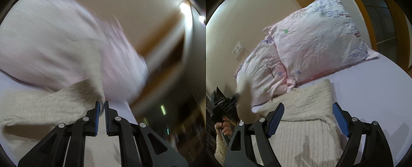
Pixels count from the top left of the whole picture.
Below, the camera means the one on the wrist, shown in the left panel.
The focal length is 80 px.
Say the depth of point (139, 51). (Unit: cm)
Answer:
~56.8 centimetres
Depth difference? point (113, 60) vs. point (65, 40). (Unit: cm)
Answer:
~14.3 centimetres
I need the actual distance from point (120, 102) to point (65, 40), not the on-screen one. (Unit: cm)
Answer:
~50.2 centimetres
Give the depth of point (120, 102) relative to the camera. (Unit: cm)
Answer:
~54.9 centimetres
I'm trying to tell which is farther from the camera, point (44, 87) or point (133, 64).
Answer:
point (133, 64)
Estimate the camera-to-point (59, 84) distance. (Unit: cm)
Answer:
~29.2 centimetres
